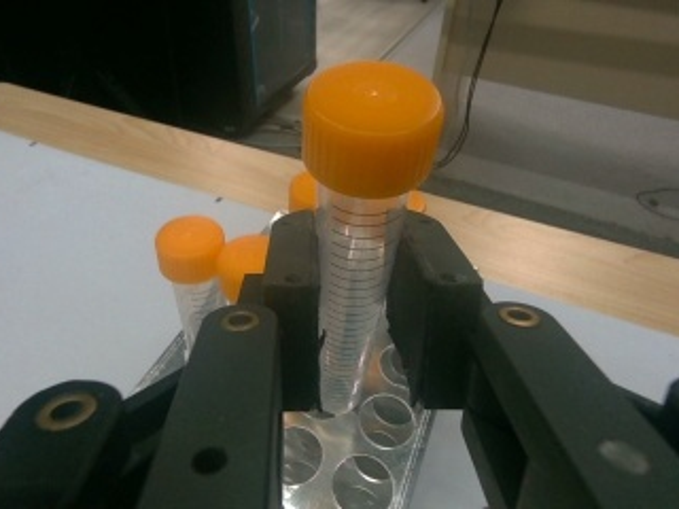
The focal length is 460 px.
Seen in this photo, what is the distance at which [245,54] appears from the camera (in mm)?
1443

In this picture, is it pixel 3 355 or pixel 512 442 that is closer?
pixel 512 442

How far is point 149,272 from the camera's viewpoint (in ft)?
0.981

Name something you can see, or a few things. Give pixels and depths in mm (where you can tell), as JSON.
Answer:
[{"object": "orange cap", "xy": [372, 128], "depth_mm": 60}, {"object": "metal rack", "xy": [338, 467], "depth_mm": 144}, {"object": "clear graduated tube", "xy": [359, 287]}]

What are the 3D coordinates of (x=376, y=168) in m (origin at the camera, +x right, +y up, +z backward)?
(0.005, 0.012, -0.064)

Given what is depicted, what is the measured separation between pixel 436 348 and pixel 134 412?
0.049 m

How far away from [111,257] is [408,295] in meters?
0.277

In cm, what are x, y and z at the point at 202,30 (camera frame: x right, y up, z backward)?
(-40.5, 66.2, -134.0)

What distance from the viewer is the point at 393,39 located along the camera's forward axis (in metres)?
2.502

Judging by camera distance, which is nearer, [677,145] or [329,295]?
[329,295]

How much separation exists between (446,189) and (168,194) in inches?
50.66

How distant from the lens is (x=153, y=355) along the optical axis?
25.5cm

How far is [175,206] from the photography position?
349mm

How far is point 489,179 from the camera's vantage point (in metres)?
1.598

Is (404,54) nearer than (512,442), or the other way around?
(512,442)

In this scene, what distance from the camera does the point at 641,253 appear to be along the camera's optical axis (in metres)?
0.361

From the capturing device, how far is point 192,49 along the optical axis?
1.381 meters
